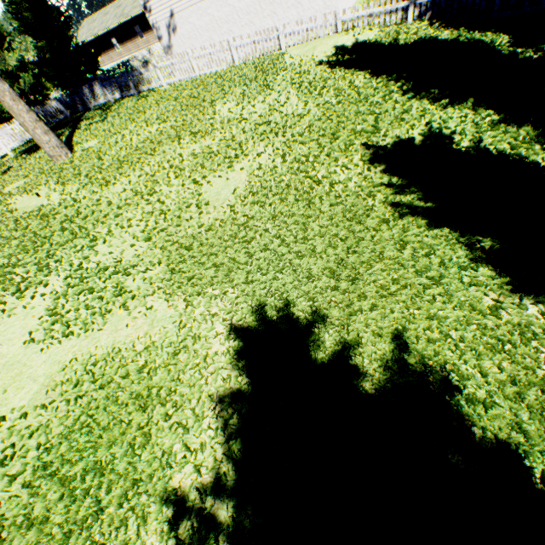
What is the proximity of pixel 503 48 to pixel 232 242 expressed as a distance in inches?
396

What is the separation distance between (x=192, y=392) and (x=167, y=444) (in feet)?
1.82

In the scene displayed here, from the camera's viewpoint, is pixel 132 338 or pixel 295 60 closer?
pixel 132 338

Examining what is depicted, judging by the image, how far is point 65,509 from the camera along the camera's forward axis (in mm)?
2748

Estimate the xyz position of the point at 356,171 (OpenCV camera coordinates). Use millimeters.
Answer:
(1662, -1999, 5398)

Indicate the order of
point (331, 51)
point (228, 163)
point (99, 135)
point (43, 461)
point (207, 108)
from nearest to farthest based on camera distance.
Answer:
point (43, 461), point (228, 163), point (207, 108), point (331, 51), point (99, 135)

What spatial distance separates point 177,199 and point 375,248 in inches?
176

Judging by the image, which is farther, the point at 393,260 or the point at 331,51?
the point at 331,51

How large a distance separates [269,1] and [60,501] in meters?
18.4

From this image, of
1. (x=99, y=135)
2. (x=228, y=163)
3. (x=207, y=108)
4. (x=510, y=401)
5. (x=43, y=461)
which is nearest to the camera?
(x=510, y=401)

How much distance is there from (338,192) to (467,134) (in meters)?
2.90

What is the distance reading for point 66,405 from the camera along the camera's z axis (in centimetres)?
355

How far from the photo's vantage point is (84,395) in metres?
3.57

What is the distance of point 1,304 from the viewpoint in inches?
209

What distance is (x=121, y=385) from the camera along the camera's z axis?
11.7 feet

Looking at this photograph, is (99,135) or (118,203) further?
(99,135)

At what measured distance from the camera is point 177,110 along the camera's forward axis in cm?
1112

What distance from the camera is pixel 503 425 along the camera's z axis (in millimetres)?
2508

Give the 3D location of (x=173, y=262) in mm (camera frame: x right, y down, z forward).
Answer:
(-1716, -169, 4715)

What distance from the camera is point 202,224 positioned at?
526 centimetres

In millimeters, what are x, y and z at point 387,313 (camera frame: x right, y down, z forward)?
(1448, 518, 3420)

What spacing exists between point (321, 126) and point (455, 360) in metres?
6.02

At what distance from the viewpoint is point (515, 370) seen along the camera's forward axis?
2789 millimetres
